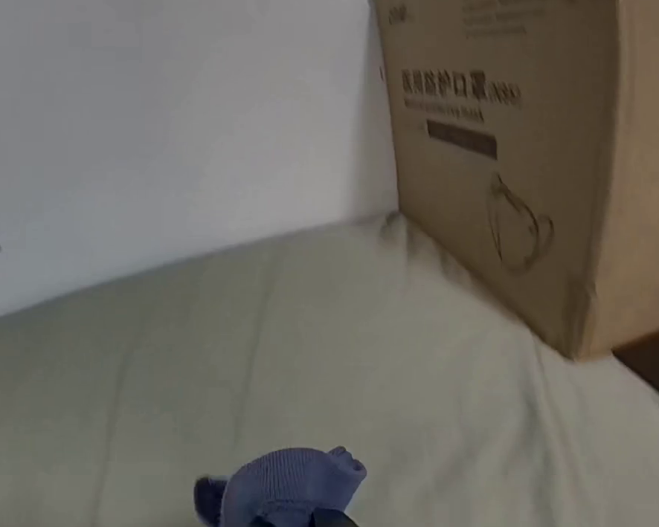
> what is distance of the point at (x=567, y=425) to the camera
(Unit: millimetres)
352 millimetres
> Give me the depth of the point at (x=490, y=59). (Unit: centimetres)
48.3 centimetres
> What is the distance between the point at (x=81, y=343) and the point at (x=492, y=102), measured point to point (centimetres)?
71.7 centimetres
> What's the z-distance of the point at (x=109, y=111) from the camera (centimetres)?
74.3 centimetres
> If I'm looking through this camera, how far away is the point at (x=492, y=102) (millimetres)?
508 millimetres
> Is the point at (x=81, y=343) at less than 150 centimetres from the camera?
yep
